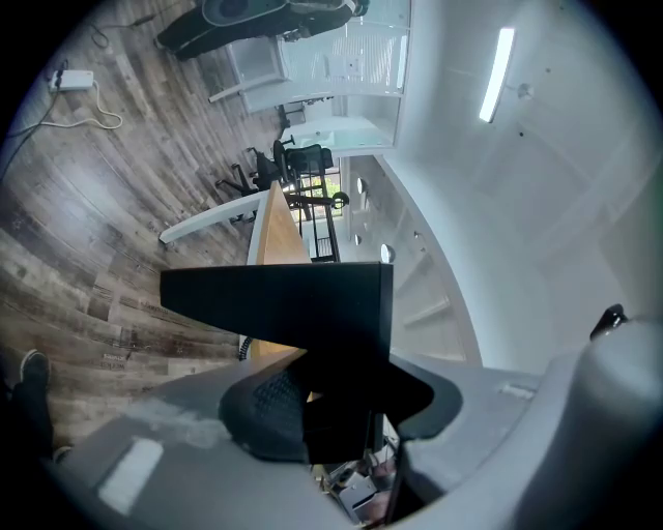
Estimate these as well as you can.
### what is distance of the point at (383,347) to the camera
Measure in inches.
Approximately 2.8 in

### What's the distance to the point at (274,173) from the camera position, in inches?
Approximately 46.2 in

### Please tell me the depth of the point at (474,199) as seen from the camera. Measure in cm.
Approximately 195.3 cm

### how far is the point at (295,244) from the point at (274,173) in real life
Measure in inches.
Approximately 34.3 in

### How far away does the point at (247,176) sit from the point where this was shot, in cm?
Approximately 168.6 cm

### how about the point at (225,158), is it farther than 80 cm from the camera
Yes

